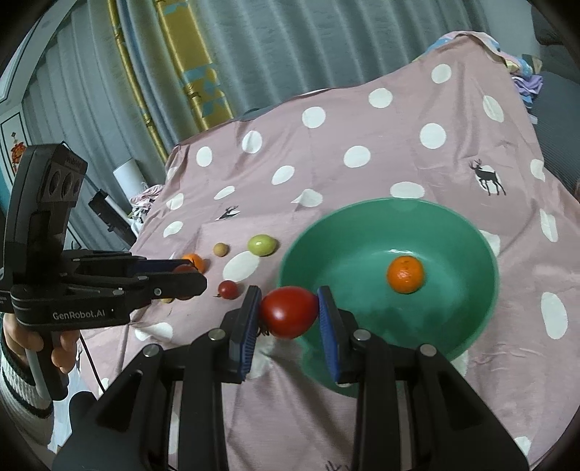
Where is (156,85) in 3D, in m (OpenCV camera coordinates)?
(-0.698, -0.781, 0.789)

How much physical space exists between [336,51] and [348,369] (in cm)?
111.9

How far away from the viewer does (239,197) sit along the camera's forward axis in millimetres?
596

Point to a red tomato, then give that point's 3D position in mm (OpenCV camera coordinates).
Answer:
(288, 312), at (-1, 36, 102)

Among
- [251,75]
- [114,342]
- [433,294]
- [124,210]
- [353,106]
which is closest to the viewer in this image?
[433,294]

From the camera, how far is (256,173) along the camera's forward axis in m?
0.648

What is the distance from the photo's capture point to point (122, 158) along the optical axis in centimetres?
112.8

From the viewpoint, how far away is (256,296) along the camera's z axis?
4.27 inches

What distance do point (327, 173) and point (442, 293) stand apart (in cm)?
39.7

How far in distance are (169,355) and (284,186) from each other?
51.1cm

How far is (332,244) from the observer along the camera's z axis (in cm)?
27.0

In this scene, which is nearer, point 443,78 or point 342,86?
point 443,78

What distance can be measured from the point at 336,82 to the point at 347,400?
3.678ft

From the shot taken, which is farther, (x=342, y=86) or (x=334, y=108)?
(x=342, y=86)

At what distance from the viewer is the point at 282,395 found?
163 millimetres

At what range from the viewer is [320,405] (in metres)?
0.154

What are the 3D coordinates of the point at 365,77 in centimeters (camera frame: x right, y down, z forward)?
(33.5, -72.2, 77.9)

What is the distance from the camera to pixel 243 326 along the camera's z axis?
0.083 meters
